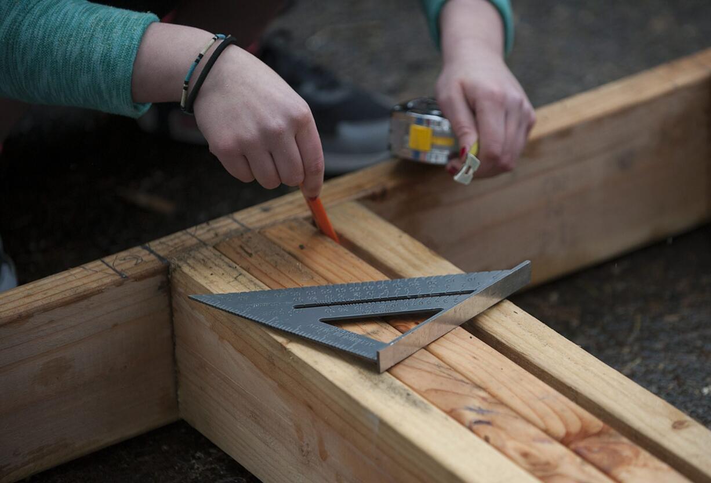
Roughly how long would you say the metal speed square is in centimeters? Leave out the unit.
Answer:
22.7
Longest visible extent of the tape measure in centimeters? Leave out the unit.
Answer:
8.3
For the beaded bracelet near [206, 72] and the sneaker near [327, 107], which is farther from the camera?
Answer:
sneaker
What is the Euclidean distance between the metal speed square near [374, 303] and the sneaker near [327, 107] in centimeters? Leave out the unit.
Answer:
50.2
